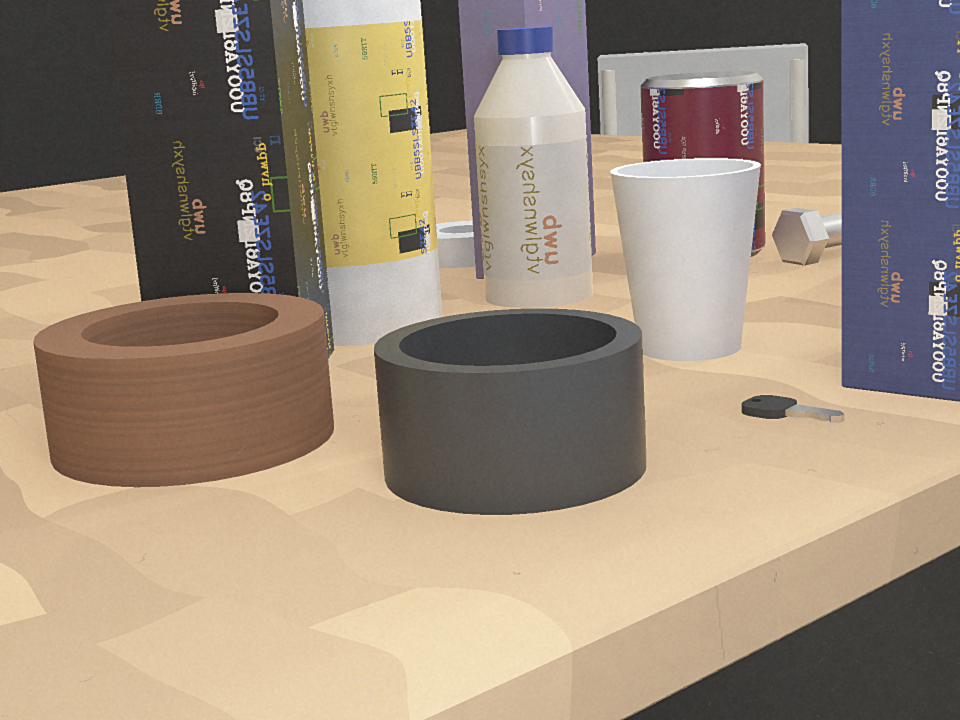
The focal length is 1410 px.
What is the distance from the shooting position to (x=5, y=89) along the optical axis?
3158mm

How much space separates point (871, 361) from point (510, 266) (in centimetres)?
24.6

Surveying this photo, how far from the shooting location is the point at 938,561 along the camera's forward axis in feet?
7.874

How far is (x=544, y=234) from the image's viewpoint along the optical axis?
0.752 meters

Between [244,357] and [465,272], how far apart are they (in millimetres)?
379

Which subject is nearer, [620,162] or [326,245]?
[326,245]

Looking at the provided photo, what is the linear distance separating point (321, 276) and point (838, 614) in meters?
1.742

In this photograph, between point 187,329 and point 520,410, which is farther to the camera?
point 187,329

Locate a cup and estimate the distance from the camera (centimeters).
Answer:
[687, 252], 61.4 centimeters

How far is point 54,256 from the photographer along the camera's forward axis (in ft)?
3.403

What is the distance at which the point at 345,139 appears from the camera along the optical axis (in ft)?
2.224

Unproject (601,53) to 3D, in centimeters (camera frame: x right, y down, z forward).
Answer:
(35.9, -90.5, 415.6)

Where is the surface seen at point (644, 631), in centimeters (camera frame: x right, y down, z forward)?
(4.5, 7.4, 38.2)

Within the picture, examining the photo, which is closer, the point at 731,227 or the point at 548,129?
the point at 731,227

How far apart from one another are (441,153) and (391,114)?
2.955 ft

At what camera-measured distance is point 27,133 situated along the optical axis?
3203 mm

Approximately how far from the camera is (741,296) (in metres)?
0.633

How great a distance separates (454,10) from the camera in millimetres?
3828
